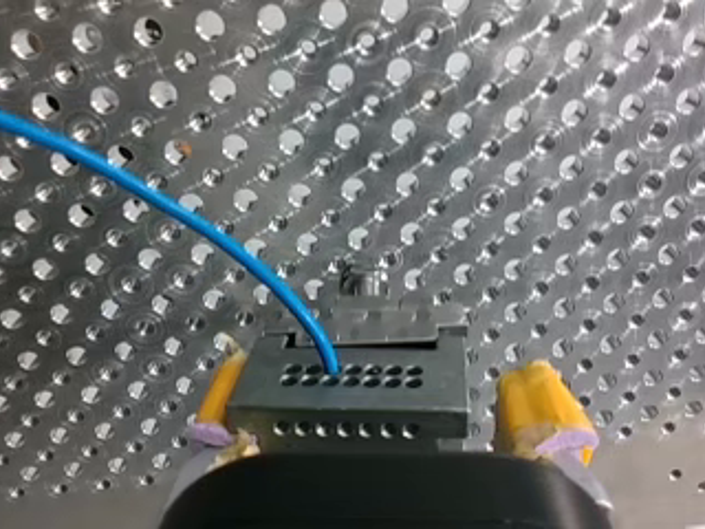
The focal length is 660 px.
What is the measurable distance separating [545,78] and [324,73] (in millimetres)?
74

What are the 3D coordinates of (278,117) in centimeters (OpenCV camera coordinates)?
(-2.5, -5.0, 22.8)

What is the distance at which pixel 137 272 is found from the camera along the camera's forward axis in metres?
0.254

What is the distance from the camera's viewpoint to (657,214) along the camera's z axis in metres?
0.243

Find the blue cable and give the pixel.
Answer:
(190, 219)

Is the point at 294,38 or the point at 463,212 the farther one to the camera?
the point at 463,212

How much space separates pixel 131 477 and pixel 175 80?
0.178 m

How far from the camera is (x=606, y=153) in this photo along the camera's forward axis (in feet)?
0.764

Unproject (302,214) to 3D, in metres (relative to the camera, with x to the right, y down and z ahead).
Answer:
(-0.018, -0.018, 0.244)

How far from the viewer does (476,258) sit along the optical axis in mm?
251

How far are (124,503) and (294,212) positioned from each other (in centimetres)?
16.5

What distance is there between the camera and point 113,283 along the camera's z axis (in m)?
0.256

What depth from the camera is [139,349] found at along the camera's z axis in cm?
26.9

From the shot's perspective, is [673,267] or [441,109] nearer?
[441,109]

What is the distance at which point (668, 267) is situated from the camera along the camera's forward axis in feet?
0.829

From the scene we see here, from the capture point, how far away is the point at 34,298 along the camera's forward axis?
261 mm

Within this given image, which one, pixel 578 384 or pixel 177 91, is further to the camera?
pixel 578 384

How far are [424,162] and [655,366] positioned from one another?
13.4 centimetres

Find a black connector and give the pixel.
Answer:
(351, 382)
